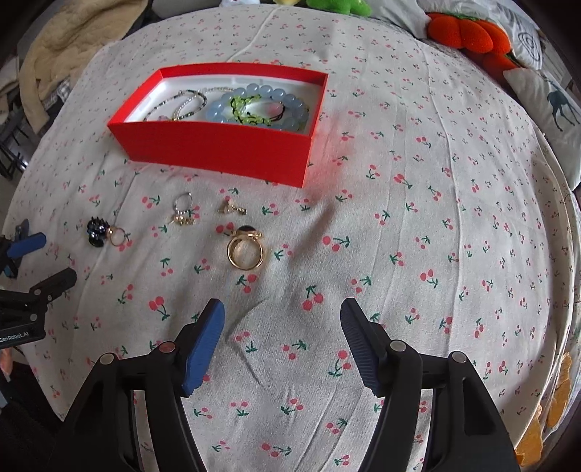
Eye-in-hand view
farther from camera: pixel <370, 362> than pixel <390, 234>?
No
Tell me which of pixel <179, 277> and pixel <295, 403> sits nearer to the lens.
Pixel <295, 403>
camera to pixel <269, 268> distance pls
0.150 m
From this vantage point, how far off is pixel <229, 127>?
0.125 m
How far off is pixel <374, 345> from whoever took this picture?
0.073 m
